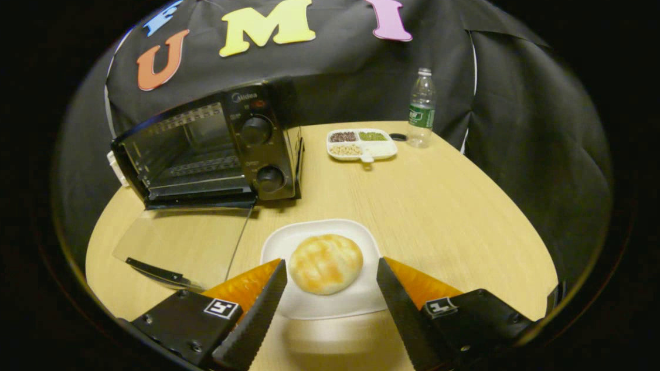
1. Length of the straight line joining the white plate at column 306, row 307 and the dark cap at column 398, row 138?
About 485 millimetres.
2. From the camera's viewpoint, is point column 361, row 219 closer in than the golden bun at column 325, row 263?
No.
3. Please give distance of the plastic bottle at column 422, row 108 from the wooden table at column 452, row 219.
Straight line: 289 millimetres.
4. Tell me the depth offset from the white plate at column 306, row 307 to the wooden table at column 452, row 219.
It's 80 millimetres farther away.
5. Which is nearer in depth, point column 254, row 125 or the plastic bottle at column 422, row 108?
Point column 254, row 125.
6. Estimate how far from the lens the dark cap at column 398, row 138 is.
I'd estimate 477 millimetres.
7. Find the distance between point column 374, row 262 and the camera.
Looks like 209 millimetres.
8. Say which is nearer to the lens: point column 199, row 278 or point column 350, row 157.
Closer: point column 199, row 278
